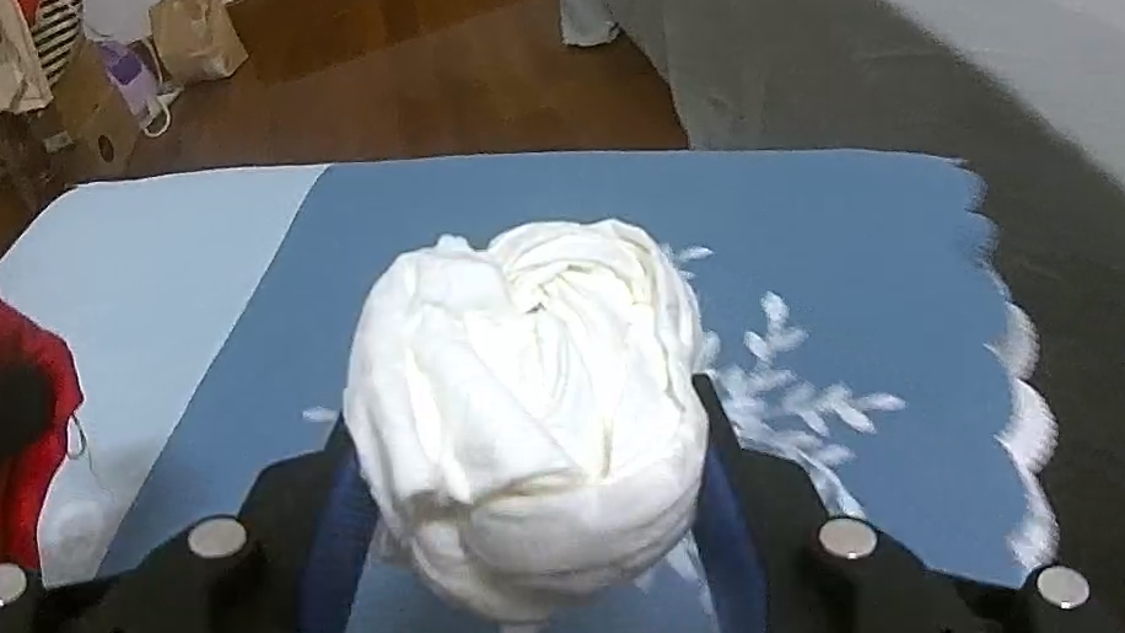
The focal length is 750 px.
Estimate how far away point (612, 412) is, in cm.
9.5
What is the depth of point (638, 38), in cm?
140.6
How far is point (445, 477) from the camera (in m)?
0.092
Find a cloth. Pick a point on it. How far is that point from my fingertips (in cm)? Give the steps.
Where the fingertips would meet: pixel (542, 423), depth ≈ 12.9 cm
Cloth: pixel (527, 425), depth ≈ 9.2 cm
Ahead = object depth - fingertip depth = 9.2 - 12.9 = -3.7 cm
Right of the fingertips ≈ -0.2 cm
Down from the fingertips ≈ -1.0 cm
Total distance = √(ahead² + right² + down²) = √((-3.7)² + (-0.2)² + (-1.0)²) = 3.8 cm
